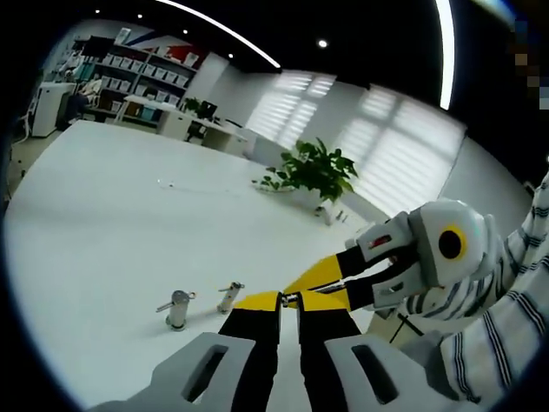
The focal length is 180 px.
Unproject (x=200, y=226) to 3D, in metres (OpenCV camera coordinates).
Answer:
(-0.166, 0.044, 0.386)

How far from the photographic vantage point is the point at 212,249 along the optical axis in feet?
1.119

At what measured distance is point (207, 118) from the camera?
10.494ft

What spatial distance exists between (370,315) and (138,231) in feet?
1.840

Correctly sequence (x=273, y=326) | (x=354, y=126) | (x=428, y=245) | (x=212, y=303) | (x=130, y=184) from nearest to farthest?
(x=273, y=326) < (x=428, y=245) < (x=212, y=303) < (x=130, y=184) < (x=354, y=126)

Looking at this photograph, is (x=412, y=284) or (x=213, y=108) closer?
(x=412, y=284)

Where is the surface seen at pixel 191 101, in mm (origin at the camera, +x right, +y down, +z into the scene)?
(-1474, -1824, 2602)

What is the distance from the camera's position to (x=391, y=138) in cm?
209.5

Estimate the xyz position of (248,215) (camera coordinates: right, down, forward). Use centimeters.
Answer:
(-7.8, 3.0, 55.4)

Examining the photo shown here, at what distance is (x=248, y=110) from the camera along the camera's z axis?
411.3cm

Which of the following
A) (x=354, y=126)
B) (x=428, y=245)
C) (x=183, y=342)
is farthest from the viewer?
(x=354, y=126)

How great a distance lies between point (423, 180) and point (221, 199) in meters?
2.450

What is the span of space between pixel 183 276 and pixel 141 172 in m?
0.367

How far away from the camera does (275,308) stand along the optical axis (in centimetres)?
8.5

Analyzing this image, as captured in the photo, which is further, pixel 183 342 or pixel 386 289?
pixel 183 342

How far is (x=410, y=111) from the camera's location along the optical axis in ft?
6.182

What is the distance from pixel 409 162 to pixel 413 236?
2.529 metres

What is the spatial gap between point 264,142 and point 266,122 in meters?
2.502

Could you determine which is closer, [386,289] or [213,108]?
[386,289]

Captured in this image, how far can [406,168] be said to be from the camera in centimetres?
195.9

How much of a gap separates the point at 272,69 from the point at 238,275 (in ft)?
16.522

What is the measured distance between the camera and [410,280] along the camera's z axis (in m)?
0.122

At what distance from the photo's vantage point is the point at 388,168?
2.117 metres
